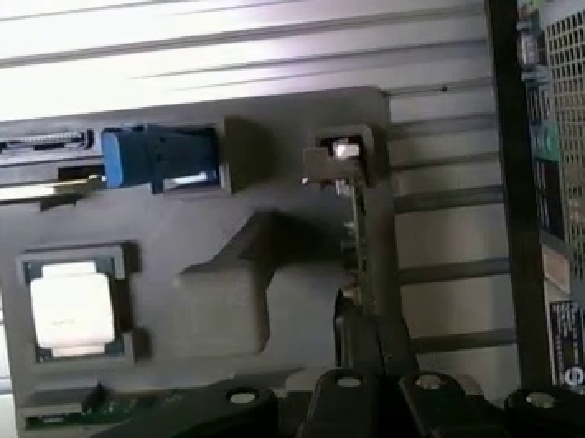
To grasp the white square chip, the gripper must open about 4.2 centimetres.
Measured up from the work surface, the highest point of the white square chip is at 2.6 centimetres.
